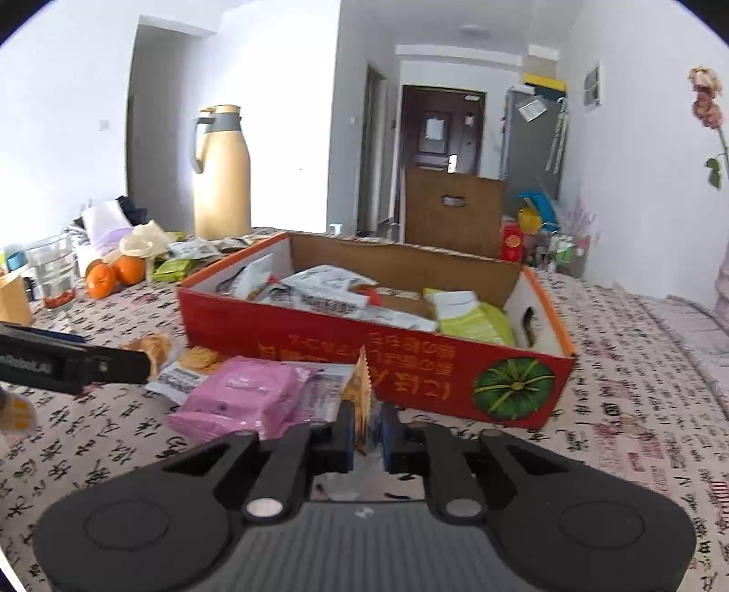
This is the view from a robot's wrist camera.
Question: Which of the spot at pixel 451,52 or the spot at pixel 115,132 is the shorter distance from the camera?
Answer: the spot at pixel 115,132

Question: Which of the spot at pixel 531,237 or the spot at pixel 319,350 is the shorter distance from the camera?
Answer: the spot at pixel 319,350

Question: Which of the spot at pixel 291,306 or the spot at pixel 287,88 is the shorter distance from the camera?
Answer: the spot at pixel 291,306

